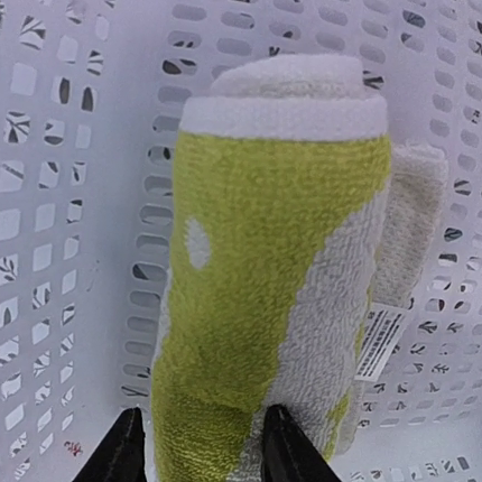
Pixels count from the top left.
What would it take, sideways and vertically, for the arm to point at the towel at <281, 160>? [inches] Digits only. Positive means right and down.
[0.6, -2.7]
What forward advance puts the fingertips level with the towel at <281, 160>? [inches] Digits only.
0.3
